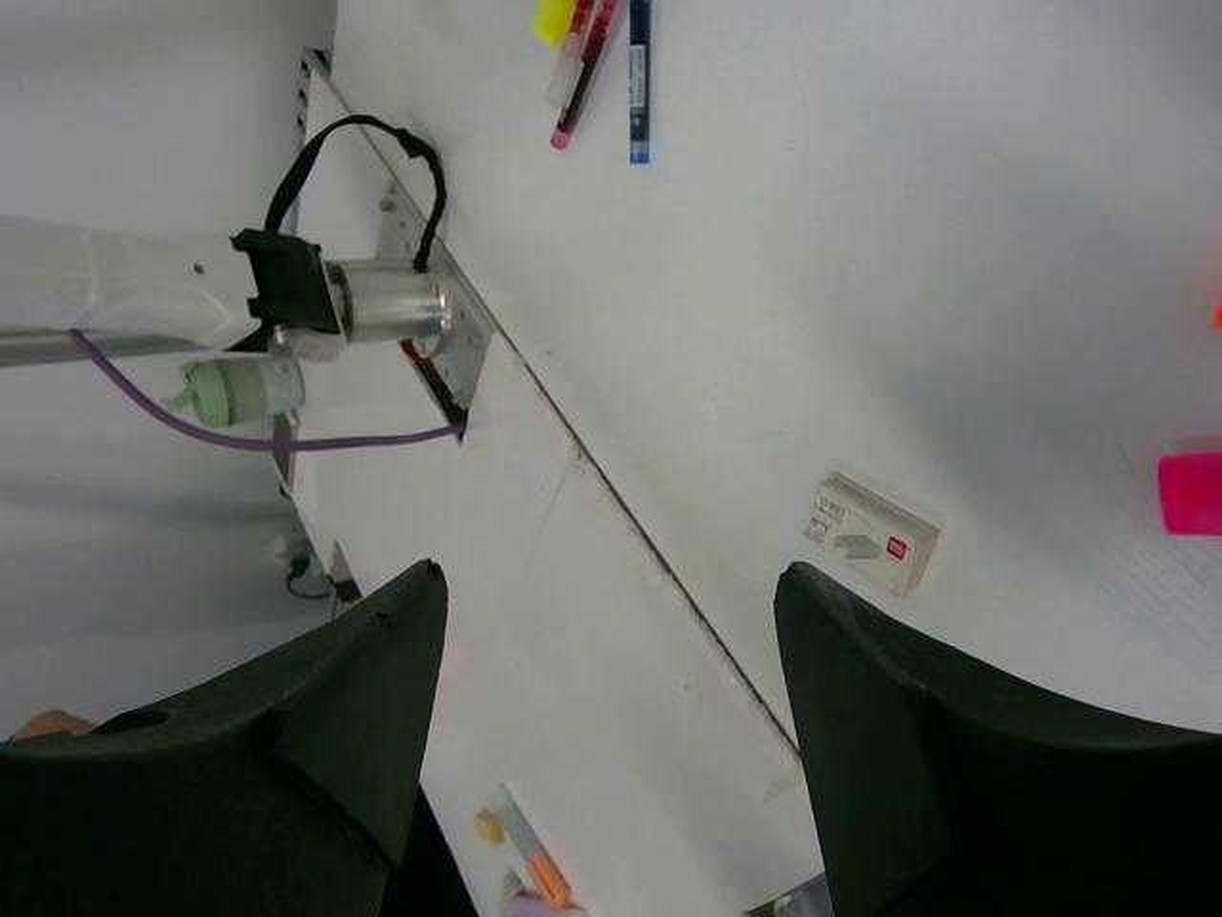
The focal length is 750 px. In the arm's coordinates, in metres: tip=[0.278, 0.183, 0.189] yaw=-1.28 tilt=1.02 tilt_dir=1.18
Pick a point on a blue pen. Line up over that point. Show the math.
Blue pen: at (634, 96)
Where the gripper would land: (1054, 428)
Offset right in the image: about -0.226 m
Offset up in the image: about 0.141 m
Image right, in the arm's axes = (cos(yaw), sin(yaw)) = (cos(-1.28), sin(-1.28)) = (0.287, -0.958)
Image up, in the arm's axes = (-sin(yaw), cos(yaw)) = (0.958, 0.287)
Move = offset right * image right + offset up * image up = -0.226 * (0.287, -0.958) + 0.141 * (0.958, 0.287) = (0.070, 0.257) m
New position = tip + move = (0.278, 0.183) + (0.070, 0.257) = (0.348, 0.440) m
Length of the move = sqrt(0.070^2 + 0.257^2) = 0.266 m
Lined up before the move (within 0.02 m)? 0.266 >= 0.02, so no
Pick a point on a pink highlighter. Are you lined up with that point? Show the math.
Pink highlighter: at (1190, 478)
Where the gripper would land: (1054, 428)
Offset right in the image: about 0.045 m
Offset up in the image: about -0.006 m
Image right, in the arm's axes = (cos(yaw), sin(yaw)) = (cos(-1.28), sin(-1.28)) = (0.287, -0.958)
Image up, in the arm's axes = (-sin(yaw), cos(yaw)) = (0.958, 0.287)
Move = offset right * image right + offset up * image up = 0.045 * (0.287, -0.958) + (-0.006) * (0.958, 0.287) = (0.007, -0.045) m
New position = tip + move = (0.278, 0.183) + (0.007, -0.045) = (0.285, 0.138) m
Length of the move = sqrt(0.007^2 + (-0.045)^2) = 0.046 m
Lined up (within 0.02 m)? 0.046 >= 0.02, so no
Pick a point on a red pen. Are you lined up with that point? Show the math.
Red pen: at (596, 33)
Where the gripper would land: (1054, 428)
Offset right in the image: about -0.251 m
Offset up in the image: about 0.174 m
Image right, in the arm's axes = (cos(yaw), sin(yaw)) = (cos(-1.28), sin(-1.28)) = (0.287, -0.958)
Image up, in the arm's axes = (-sin(yaw), cos(yaw)) = (0.958, 0.287)
Move = offset right * image right + offset up * image up = -0.251 * (0.287, -0.958) + 0.174 * (0.958, 0.287) = (0.095, 0.290) m
New position = tip + move = (0.278, 0.183) + (0.095, 0.290) = (0.373, 0.473) m
Length of the move = sqrt(0.095^2 + 0.290^2) = 0.305 m
Lined up (within 0.02 m)? 0.305 >= 0.02, so no
